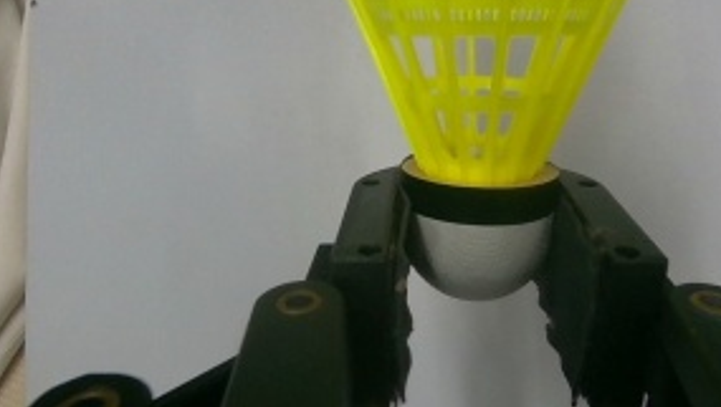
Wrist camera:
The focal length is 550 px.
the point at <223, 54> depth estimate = 201 millimetres.
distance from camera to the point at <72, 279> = 195 millimetres.
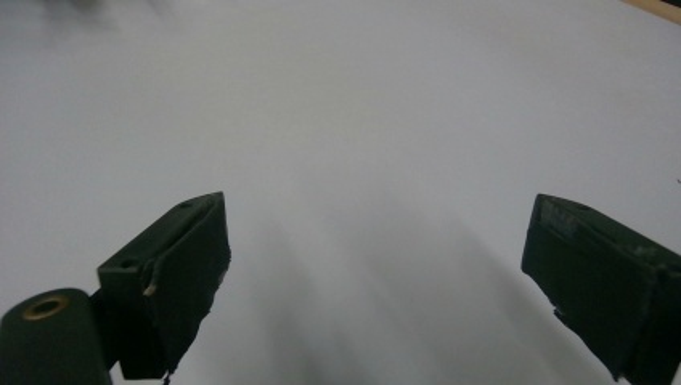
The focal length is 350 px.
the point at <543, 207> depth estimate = 84 millimetres.
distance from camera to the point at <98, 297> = 65 millimetres.
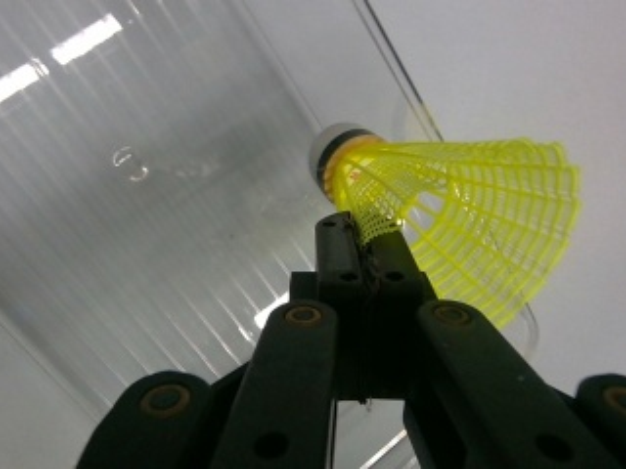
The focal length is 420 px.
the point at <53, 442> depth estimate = 171 millimetres.
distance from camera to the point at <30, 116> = 154 millimetres.
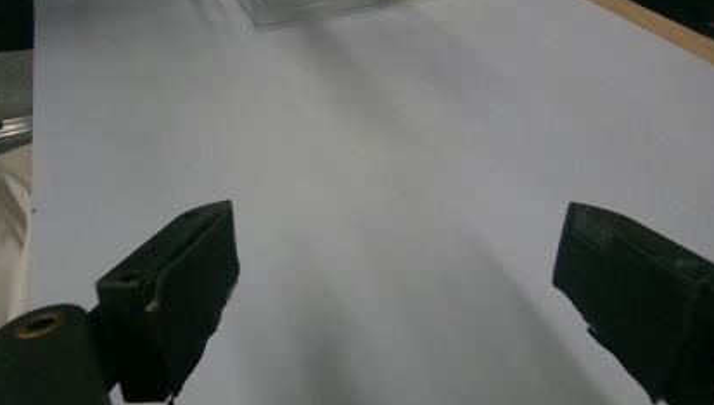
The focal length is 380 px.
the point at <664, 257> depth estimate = 66 millimetres.
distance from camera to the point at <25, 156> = 298 millimetres.
